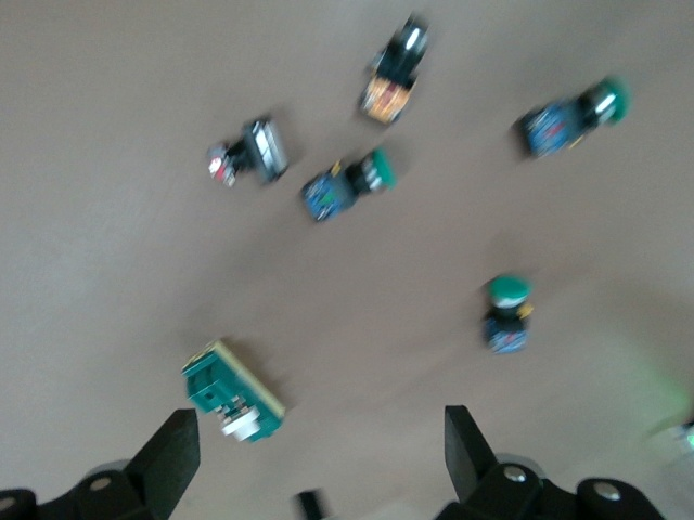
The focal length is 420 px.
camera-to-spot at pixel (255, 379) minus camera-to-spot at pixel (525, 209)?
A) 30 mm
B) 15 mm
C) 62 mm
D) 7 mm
C
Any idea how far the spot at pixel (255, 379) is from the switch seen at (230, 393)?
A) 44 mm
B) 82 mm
A
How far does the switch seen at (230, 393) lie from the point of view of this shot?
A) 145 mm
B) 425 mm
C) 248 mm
B
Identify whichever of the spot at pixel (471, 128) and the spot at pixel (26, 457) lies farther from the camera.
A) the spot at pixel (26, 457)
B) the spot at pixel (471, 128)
A
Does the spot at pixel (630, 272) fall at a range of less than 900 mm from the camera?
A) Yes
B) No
A
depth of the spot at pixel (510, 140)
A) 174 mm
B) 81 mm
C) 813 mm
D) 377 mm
D
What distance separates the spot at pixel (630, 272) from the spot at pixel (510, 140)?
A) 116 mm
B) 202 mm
B
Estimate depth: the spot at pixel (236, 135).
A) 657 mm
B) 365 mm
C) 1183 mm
B
